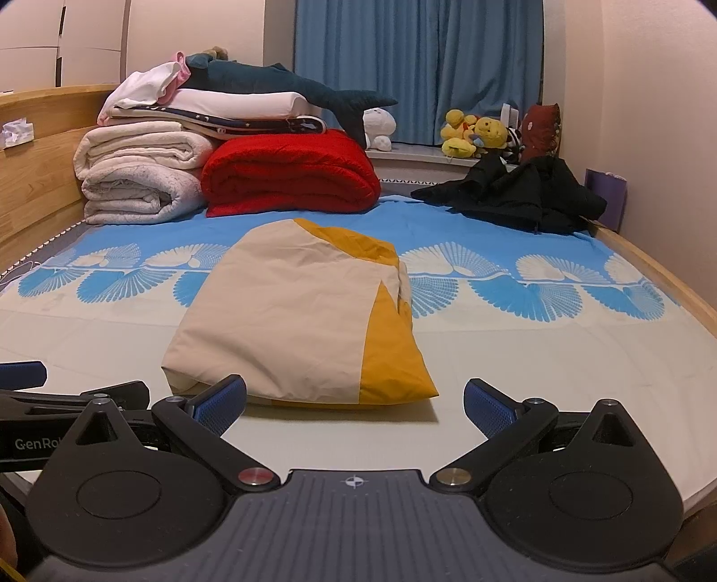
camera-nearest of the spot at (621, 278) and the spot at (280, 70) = The spot at (621, 278)
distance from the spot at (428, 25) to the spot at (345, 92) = 124.2 cm
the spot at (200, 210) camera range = 109.8 cm
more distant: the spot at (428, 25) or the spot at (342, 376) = The spot at (428, 25)
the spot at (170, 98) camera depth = 94.3 cm
